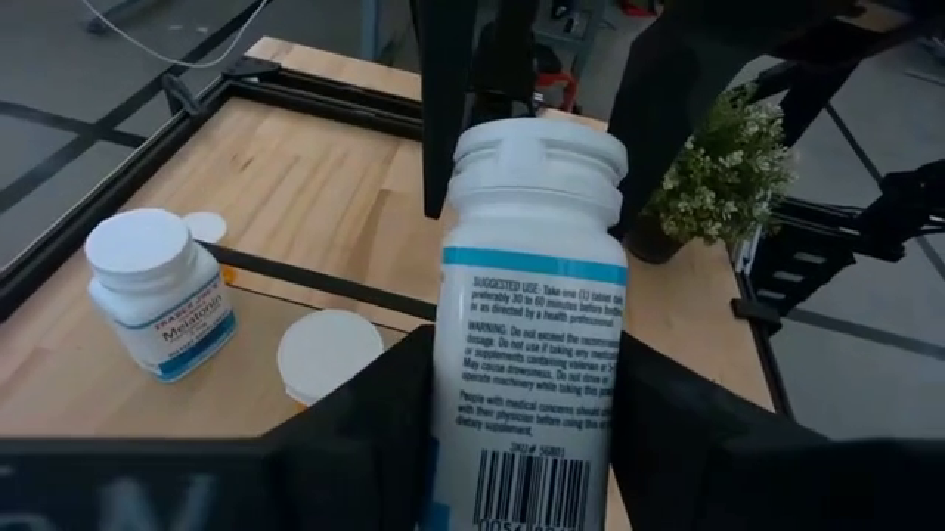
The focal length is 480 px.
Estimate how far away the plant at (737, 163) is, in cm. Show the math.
Actual size ≈ 14.6 cm
Edge pixels: (691, 238), (774, 105)
Size in pixels = sqrt((774 - 691)^2 + (238 - 105)^2) = 157 px
Depth = focal length * actual size / size in pixels = 480 * 14.6 / 157 = 44.6 cm
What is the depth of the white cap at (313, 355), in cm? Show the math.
Actual size ≈ 4.3 cm
Edge pixels: (282, 377), (367, 321)
Size in pixels = sqrt((367 - 282)^2 + (377 - 321)^2) = 102 px
Depth = focal length * actual size / size in pixels = 480 * 4.3 / 102 = 20.2 cm
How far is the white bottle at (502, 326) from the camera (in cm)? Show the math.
Actual size ≈ 3.3 cm
Edge pixels: (438, 320), (618, 337)
Size in pixels = sqrt((618 - 438)^2 + (337 - 320)^2) = 181 px
Depth = focal length * actual size / size in pixels = 480 * 3.3 / 181 = 8.8 cm
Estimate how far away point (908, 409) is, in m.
1.621
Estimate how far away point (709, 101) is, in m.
0.109
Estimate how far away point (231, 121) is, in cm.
62.9
